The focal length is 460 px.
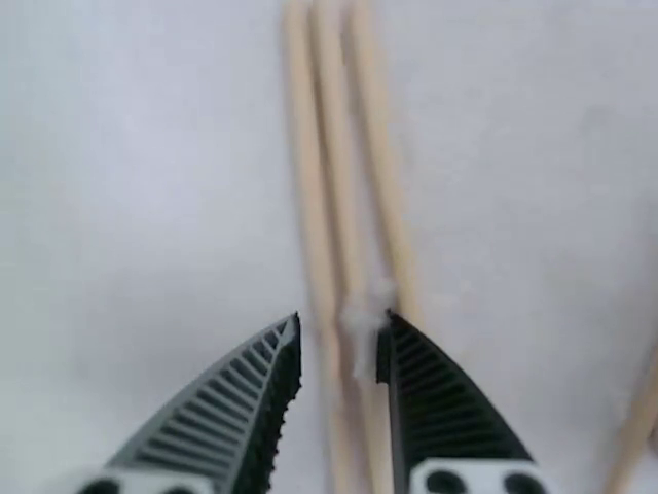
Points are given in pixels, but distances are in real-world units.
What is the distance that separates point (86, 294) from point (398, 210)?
0.088 m

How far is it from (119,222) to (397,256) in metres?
0.073

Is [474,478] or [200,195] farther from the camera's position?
[200,195]

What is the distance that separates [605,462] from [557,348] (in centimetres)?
4.2

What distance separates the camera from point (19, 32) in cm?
11.0

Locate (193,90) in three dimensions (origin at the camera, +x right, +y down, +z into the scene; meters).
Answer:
(-0.033, -0.038, 0.112)

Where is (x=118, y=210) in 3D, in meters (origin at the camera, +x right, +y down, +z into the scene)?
(-0.055, -0.010, 0.121)

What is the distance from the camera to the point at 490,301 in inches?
4.90

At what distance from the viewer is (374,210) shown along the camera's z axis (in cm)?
11.9

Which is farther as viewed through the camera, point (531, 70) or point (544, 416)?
point (544, 416)

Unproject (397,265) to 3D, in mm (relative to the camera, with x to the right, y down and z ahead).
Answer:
(18, 5, 122)

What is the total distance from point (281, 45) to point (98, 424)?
4.76 inches

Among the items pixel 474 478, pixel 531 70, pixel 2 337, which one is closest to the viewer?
pixel 474 478

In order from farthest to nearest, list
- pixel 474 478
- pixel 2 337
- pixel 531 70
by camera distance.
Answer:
pixel 2 337, pixel 531 70, pixel 474 478

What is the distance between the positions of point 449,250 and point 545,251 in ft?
0.079

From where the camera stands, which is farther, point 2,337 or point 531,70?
point 2,337

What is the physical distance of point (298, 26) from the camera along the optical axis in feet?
0.348

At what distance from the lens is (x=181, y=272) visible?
126 millimetres

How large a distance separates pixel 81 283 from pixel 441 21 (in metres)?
0.114

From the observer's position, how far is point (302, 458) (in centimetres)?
14.2

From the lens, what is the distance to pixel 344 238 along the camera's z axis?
12.0 centimetres

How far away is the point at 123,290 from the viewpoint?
5.04 inches

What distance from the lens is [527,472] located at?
0.076 meters
